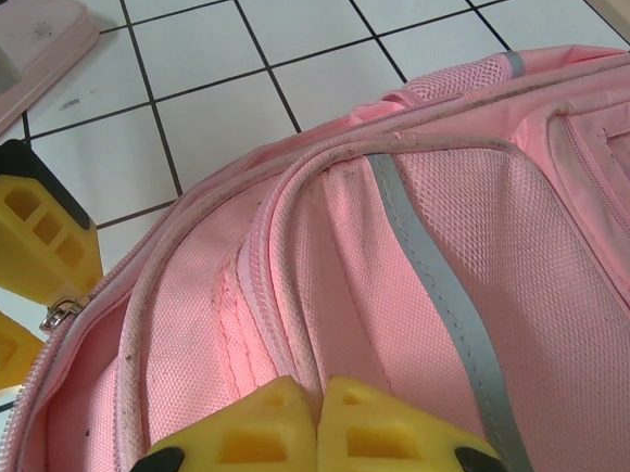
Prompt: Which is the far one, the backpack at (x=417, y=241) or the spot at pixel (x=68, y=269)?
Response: the spot at pixel (x=68, y=269)

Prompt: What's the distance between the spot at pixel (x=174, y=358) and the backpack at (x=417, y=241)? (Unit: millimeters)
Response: 71 millimeters

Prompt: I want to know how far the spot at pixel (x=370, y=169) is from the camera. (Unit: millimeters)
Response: 120 millimeters

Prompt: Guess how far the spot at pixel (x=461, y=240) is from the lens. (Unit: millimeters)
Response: 115 millimeters

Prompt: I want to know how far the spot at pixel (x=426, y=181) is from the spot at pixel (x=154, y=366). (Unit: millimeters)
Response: 88 millimeters

